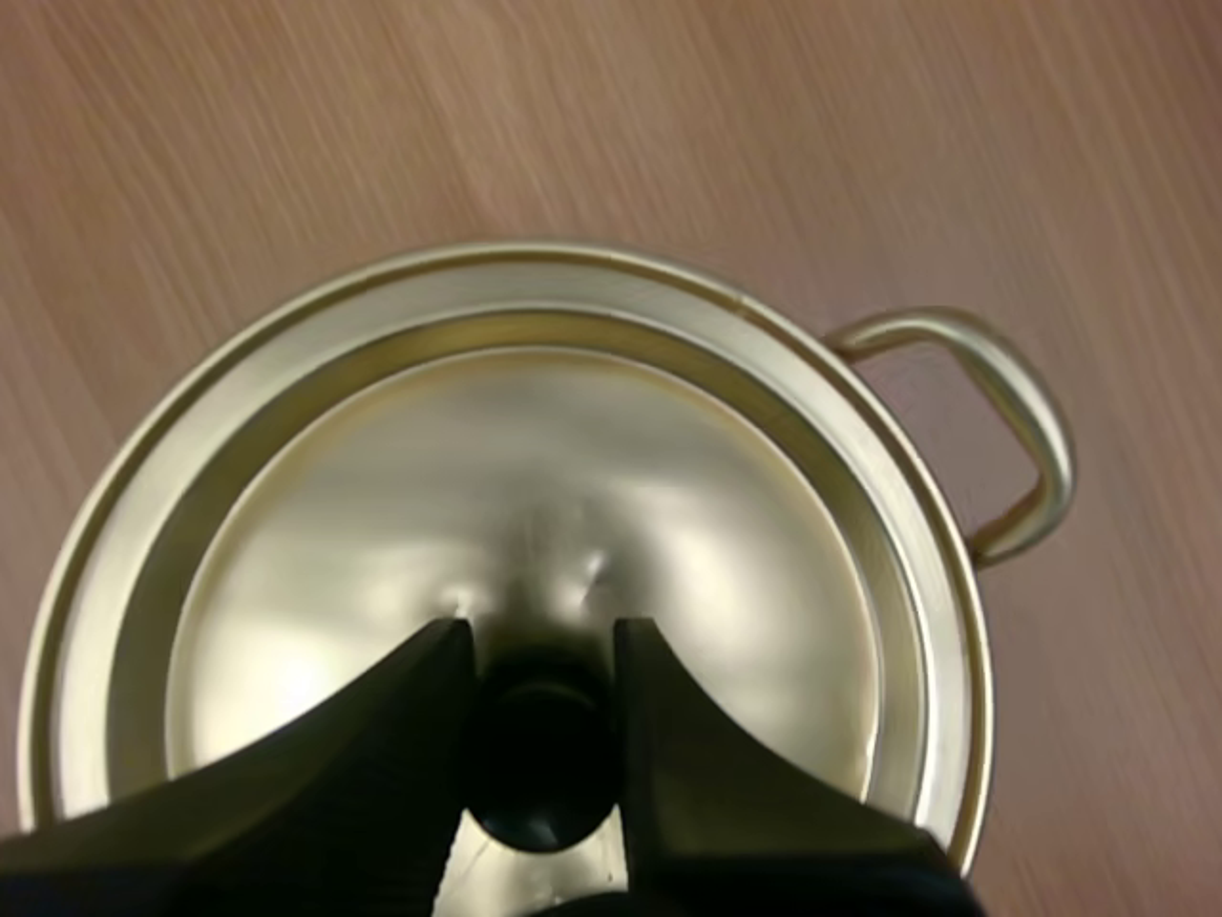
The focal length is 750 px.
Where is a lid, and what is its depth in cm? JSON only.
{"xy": [583, 430], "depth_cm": 14.4}
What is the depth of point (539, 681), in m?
0.12
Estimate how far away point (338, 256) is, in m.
0.21
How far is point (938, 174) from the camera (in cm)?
23.3
